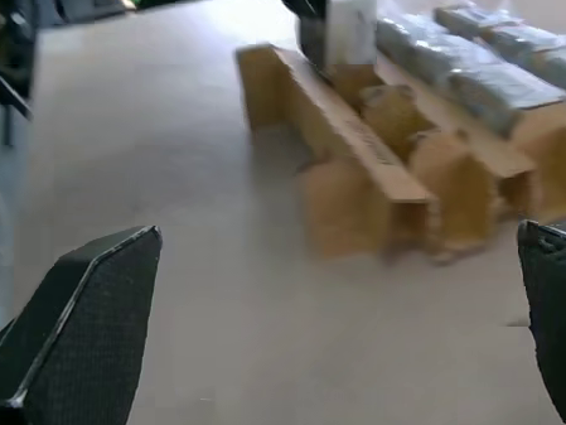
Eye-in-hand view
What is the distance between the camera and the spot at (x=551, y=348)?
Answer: 0.085 metres.
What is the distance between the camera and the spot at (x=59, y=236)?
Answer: 0.246 metres.
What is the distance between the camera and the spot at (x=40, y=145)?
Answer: 0.334 metres.
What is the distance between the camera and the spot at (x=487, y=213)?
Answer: 0.199 metres.
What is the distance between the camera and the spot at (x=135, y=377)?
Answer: 0.086 metres.
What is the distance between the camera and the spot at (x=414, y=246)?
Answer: 0.215 metres.
